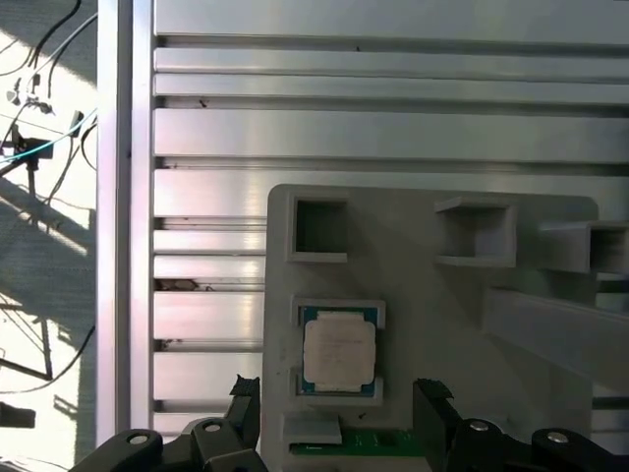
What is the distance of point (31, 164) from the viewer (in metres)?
1.056

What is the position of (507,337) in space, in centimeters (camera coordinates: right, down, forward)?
(11.4, 5.6, 22.6)

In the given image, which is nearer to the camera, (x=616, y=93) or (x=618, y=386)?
(x=618, y=386)

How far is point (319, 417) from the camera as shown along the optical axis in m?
0.246

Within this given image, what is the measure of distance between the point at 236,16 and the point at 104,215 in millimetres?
156

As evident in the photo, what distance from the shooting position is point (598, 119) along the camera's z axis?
0.850 feet

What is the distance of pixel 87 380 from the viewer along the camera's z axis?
3.509 feet

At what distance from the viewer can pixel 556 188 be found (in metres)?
0.259

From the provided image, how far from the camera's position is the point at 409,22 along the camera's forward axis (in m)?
0.256

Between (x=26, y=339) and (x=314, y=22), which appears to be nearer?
(x=314, y=22)

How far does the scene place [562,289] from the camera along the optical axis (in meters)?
0.255

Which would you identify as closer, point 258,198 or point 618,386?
point 618,386

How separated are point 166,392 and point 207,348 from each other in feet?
0.128

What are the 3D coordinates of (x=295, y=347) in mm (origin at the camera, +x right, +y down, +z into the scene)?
(-11, 67, 246)

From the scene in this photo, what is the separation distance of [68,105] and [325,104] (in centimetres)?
108.5

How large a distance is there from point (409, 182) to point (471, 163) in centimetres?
4.4

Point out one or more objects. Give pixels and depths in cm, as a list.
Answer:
- cpu [339,354]: 23.5 cm

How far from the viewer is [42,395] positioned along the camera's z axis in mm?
1067
